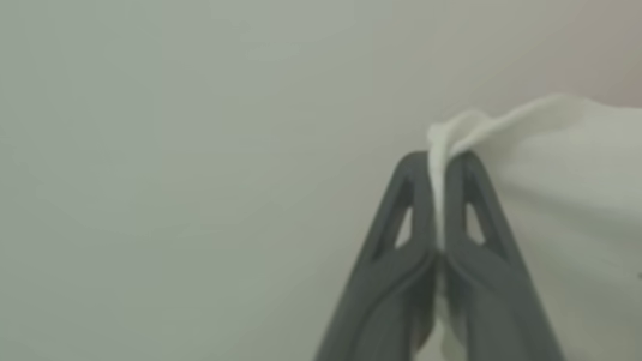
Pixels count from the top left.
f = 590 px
[request] how far is the plain pale wall at pixel [63, 13] from the spot at [63, 83] in real life
Measure in mm.
[reply] Best guess: 34 mm.
[request] distance camera the spot at [185, 43]
Measure in mm.
[reply] Estimated at 307 mm.
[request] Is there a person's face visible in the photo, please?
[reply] No
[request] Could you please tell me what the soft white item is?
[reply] A piece of cloth
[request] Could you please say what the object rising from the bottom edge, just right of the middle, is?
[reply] A gripper's fingers
[request] Estimate, in the real 3D scene, the distance from the spot at [185, 43] to the spot at [132, 347]. Measure in mm.
[reply] Somewhere around 182 mm.
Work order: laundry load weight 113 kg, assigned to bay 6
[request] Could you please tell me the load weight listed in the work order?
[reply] 113 kg
